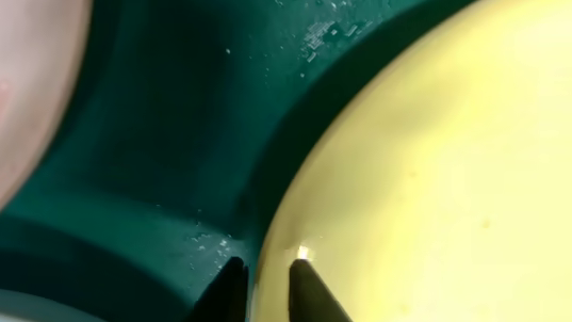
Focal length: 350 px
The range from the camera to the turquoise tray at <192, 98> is 0.090 m.
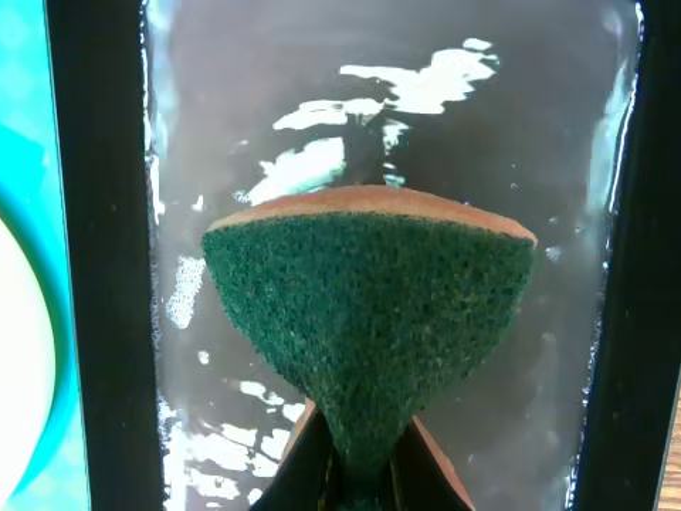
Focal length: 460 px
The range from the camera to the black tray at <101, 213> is 0.155 m.
